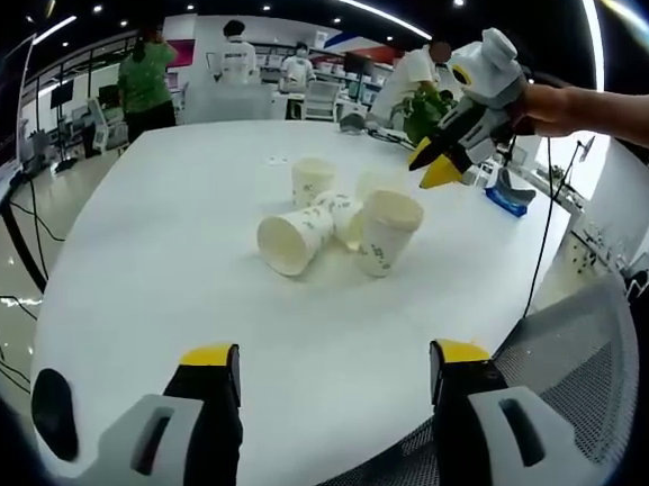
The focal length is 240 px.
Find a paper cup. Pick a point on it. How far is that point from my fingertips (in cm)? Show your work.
Where the fingertips would meet: at (330, 325), depth ≈ 12.4 cm
Paper cup: at (290, 237), depth ≈ 26.3 cm
Ahead = object depth − fingertip depth = 26.3 − 12.4 = 13.9 cm
Right of the fingertips ≈ -4.7 cm
Down from the fingertips ≈ -4.6 cm
Straight-line distance = √(ahead² + right² + down²) = √(13.9² + (-4.7)² + (-4.6)²) = 15.4 cm
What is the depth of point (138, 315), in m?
0.184
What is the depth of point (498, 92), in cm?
16.5
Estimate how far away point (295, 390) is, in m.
0.173
